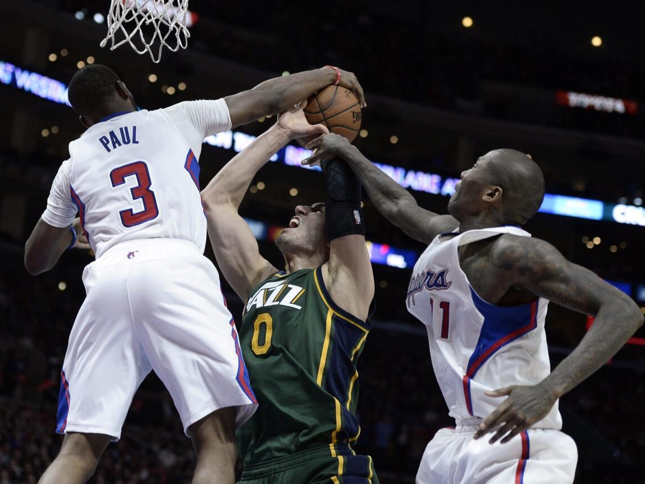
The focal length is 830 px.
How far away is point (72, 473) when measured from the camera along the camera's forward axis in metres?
3.27

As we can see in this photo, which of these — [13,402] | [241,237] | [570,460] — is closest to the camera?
[570,460]

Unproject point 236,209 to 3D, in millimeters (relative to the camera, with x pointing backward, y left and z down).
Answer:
(-5204, 541, -203)

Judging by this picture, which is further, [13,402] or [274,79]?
[13,402]

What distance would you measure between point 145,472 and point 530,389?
40.9 feet

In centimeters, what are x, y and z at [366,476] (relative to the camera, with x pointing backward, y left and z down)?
(-409, -22, 116)

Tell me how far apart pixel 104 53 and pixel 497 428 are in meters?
22.1

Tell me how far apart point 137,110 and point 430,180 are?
20104 millimetres

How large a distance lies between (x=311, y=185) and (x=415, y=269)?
71.3 feet

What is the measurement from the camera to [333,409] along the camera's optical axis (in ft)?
13.3

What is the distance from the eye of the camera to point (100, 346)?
344 cm

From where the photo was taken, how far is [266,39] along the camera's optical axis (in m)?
25.9

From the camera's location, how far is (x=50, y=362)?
53.4ft

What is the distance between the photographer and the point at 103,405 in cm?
339

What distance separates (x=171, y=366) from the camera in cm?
337

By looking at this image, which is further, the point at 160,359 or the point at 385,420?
the point at 385,420

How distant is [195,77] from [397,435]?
1184 cm

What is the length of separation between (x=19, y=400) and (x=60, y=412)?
509 inches

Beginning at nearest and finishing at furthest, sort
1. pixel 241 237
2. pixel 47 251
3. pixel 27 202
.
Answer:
pixel 47 251 → pixel 241 237 → pixel 27 202

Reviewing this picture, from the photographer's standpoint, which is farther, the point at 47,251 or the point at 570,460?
the point at 47,251

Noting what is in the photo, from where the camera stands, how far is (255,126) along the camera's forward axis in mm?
22644

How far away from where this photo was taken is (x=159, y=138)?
12.4 feet

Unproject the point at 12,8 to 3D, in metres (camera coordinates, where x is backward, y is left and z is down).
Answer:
(-20.69, 7.77, -5.84)
